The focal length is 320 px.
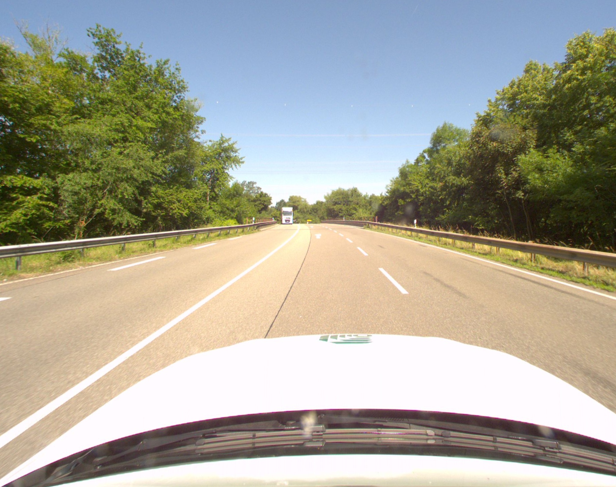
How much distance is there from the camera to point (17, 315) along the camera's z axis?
5691 millimetres

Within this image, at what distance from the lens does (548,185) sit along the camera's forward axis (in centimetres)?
1273

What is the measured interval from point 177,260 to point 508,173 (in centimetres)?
1901

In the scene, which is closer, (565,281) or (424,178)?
(565,281)

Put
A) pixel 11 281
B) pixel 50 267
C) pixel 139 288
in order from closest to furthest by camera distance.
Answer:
1. pixel 139 288
2. pixel 11 281
3. pixel 50 267

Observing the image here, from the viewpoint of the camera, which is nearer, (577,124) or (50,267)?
(50,267)

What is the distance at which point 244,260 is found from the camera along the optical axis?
11.2 meters

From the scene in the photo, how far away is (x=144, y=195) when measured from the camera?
2291 centimetres

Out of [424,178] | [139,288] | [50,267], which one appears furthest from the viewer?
[424,178]

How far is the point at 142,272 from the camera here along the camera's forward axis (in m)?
9.46

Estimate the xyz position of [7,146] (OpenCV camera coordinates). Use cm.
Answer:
(-1689, -551, 1986)

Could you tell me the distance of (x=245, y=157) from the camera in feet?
150

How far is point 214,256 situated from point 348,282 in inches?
273

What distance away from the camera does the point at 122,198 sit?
67.7ft

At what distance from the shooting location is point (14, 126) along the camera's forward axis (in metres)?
19.8

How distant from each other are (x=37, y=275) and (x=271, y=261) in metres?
6.02

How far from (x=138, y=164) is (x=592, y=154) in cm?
2325

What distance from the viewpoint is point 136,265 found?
35.6 ft

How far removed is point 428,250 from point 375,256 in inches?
112

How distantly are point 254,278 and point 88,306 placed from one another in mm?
3163

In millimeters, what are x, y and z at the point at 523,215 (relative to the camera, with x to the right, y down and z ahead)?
(13362, -1691, 18720)

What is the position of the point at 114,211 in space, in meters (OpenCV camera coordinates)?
(-11.92, -2.02, 21.53)

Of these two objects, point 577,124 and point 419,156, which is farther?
point 419,156
